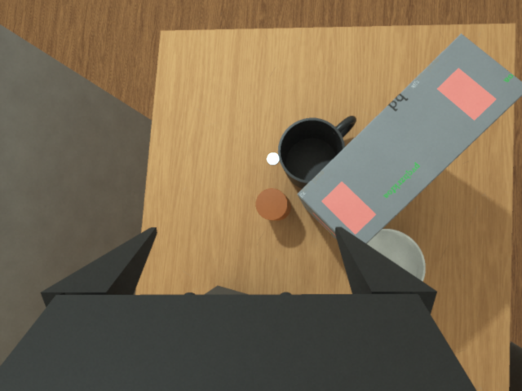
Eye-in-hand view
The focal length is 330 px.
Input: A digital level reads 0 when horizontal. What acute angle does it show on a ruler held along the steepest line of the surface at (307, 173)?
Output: 0°
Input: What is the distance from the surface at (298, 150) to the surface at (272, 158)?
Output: 42 millimeters
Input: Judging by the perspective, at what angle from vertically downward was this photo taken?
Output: 10°
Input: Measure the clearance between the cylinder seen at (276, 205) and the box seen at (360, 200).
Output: 20 millimeters
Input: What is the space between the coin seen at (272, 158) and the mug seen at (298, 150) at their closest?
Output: 8 millimeters
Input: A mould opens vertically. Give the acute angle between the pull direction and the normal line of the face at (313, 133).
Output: 90°
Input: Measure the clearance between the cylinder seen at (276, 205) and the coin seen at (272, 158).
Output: 44 millimeters
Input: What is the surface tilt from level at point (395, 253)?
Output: 0°
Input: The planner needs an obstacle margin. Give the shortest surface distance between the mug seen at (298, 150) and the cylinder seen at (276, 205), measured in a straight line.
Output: 22 millimeters
